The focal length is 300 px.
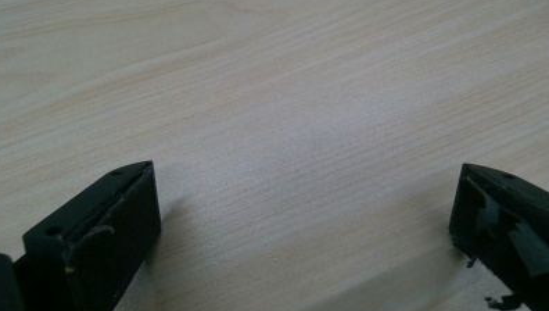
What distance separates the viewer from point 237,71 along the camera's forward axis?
0.139m

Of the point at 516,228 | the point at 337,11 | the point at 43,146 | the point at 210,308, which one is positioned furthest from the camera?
the point at 337,11

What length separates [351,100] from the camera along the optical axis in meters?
0.131

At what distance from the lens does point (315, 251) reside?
10.7 cm

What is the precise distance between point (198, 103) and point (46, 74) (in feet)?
0.245

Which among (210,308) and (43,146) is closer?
(210,308)

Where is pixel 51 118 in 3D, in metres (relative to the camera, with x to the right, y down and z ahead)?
(-0.096, -0.016, 0.130)

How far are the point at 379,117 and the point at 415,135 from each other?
1.6 cm

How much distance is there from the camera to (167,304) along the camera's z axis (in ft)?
0.333

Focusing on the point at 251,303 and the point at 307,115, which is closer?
the point at 251,303

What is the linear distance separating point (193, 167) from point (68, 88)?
0.072 metres

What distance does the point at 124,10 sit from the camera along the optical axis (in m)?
0.156

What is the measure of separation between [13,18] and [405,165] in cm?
20.3

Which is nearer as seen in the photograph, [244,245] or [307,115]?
[244,245]

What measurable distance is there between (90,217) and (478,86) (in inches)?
6.06

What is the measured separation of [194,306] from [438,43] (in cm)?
15.4

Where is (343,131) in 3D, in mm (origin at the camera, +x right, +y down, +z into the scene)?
(29, -10, 125)

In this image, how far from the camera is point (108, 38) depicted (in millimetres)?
148

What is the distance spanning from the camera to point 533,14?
0.149 m

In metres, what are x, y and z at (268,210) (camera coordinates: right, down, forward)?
(-0.002, 0.021, 0.113)

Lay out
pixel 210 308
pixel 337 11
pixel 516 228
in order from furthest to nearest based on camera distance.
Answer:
1. pixel 337 11
2. pixel 210 308
3. pixel 516 228

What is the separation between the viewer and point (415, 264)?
0.344ft

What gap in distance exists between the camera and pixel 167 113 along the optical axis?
5.13 inches
